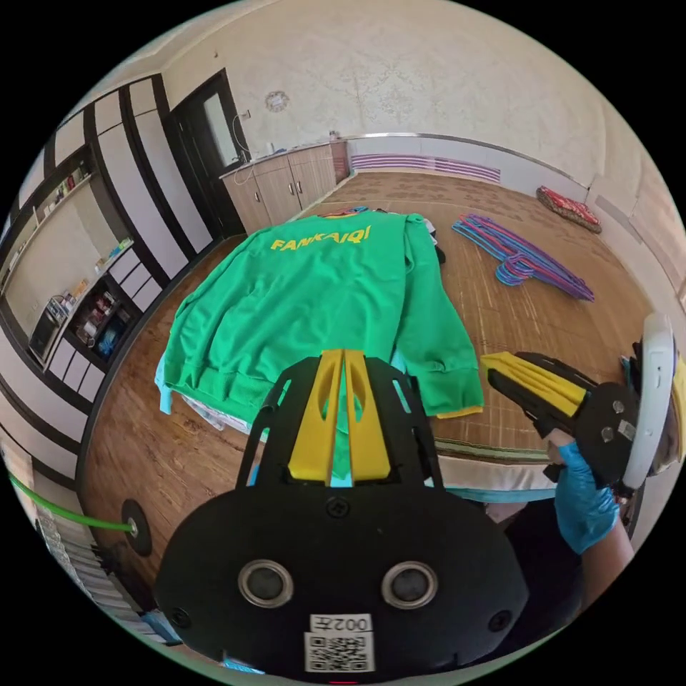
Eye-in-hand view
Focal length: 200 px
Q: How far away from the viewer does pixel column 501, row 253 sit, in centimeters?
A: 47.5 cm
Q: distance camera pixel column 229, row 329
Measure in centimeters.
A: 38.3 cm
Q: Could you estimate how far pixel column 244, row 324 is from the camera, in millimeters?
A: 375 mm
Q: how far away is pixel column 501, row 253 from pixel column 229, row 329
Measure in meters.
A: 0.777 m
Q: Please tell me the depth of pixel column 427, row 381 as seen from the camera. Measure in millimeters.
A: 278 mm
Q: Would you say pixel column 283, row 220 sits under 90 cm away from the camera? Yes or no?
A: no
